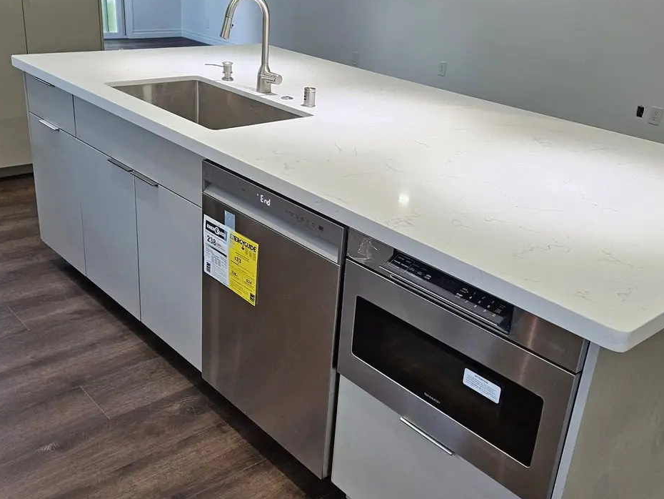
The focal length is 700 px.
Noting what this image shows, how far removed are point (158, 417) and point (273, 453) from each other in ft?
1.33

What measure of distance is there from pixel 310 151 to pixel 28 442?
121 cm

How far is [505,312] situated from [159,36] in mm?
8738

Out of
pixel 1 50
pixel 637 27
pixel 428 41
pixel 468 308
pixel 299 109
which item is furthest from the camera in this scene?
pixel 428 41

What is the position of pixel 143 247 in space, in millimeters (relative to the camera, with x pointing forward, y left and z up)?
(2370, 642, 6)

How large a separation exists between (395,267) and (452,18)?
16.0ft

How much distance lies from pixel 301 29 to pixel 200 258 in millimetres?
5758

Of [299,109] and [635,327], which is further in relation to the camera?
[299,109]

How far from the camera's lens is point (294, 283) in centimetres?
173

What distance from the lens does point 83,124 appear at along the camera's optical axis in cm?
250

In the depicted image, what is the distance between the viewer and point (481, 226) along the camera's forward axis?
1.40 m

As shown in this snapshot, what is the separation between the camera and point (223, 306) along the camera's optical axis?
204cm

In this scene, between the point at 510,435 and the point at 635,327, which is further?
the point at 510,435

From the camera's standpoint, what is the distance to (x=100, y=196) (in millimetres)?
2547

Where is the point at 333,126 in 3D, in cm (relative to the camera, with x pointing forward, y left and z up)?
(204, 0, 36)

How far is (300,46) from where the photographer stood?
7.32 metres

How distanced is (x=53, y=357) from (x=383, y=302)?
150 centimetres

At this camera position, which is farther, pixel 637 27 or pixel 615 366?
pixel 637 27

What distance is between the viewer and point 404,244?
1356 mm

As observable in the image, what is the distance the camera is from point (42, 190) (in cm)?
297

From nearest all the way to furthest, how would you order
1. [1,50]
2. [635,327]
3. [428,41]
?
1. [635,327]
2. [1,50]
3. [428,41]

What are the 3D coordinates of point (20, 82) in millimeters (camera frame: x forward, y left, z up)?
(3969, 1777, 950)

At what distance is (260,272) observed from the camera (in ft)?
6.01
